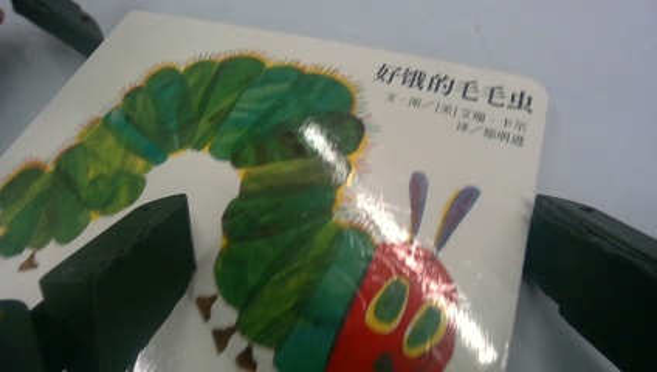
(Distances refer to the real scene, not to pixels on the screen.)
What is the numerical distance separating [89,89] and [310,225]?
4.38 inches

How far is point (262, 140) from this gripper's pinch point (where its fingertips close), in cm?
3.7

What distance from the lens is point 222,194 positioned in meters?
0.106

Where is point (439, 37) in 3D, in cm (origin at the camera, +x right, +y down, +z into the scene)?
(4.6, -6.2, 14.0)

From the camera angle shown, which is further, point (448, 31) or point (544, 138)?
point (448, 31)

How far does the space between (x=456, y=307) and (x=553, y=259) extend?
0.025 meters

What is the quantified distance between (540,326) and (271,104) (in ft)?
0.343

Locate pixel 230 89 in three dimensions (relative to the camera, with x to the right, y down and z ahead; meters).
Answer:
(-0.036, -0.036, 0.124)

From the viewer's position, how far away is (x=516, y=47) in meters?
0.132

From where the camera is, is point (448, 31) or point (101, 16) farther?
point (101, 16)

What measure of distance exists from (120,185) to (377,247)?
0.087 metres

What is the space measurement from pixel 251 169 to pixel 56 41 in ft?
0.531

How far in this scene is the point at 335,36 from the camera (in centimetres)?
15.0

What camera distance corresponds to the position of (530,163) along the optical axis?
0.326 feet

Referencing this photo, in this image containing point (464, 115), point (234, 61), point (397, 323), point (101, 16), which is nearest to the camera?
point (397, 323)

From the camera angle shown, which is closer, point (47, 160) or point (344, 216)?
point (344, 216)

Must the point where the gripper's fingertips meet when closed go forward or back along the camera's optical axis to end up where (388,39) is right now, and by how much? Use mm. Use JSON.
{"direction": "forward", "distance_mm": 32}

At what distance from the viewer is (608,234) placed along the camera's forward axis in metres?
0.063

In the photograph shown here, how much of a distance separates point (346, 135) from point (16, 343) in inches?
3.49

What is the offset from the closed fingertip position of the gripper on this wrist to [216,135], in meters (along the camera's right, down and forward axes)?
(-0.047, -0.024, 0.003)

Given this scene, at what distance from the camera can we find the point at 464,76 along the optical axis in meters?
0.116

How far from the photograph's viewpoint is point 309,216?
0.326 ft

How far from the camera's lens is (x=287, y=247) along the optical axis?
3.79 inches

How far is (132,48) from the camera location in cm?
14.3

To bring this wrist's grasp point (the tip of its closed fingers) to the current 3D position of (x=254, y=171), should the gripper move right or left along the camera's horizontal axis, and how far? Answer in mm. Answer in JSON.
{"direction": "left", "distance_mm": 32}

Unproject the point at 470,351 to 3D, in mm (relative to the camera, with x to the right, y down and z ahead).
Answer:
(34, 39, 80)

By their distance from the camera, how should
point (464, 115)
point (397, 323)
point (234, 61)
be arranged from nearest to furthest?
point (397, 323), point (464, 115), point (234, 61)
